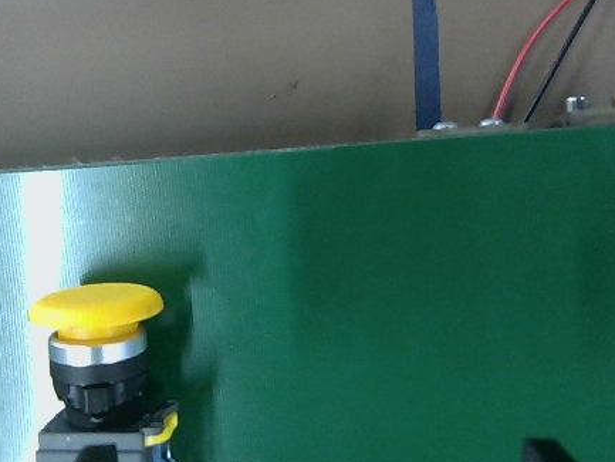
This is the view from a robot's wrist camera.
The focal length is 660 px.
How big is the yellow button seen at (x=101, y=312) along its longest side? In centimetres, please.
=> End to end, the yellow button seen at (x=101, y=312) spans about 3.9 centimetres.
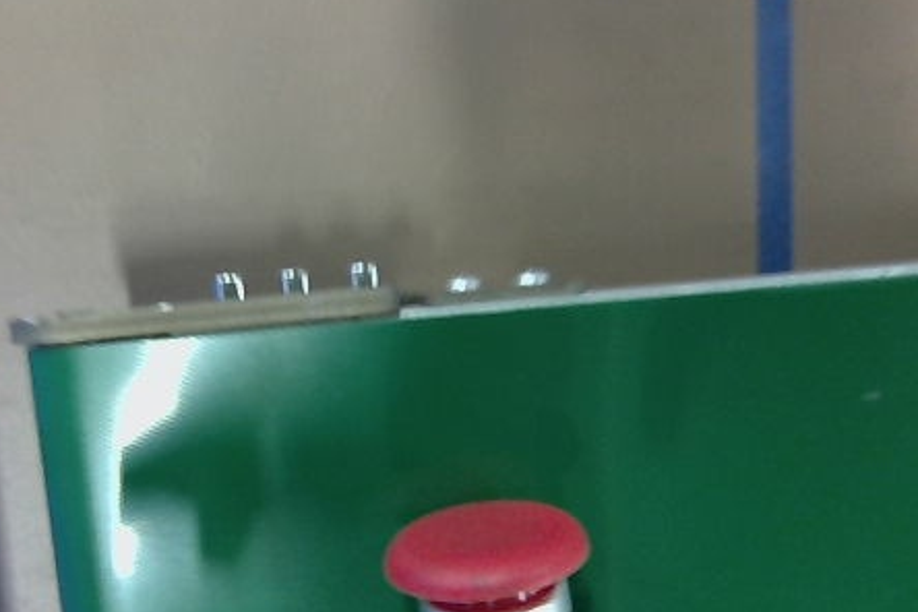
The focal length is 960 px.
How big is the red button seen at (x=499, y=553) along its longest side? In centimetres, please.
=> End to end, the red button seen at (x=499, y=553) spans about 4.3 centimetres.
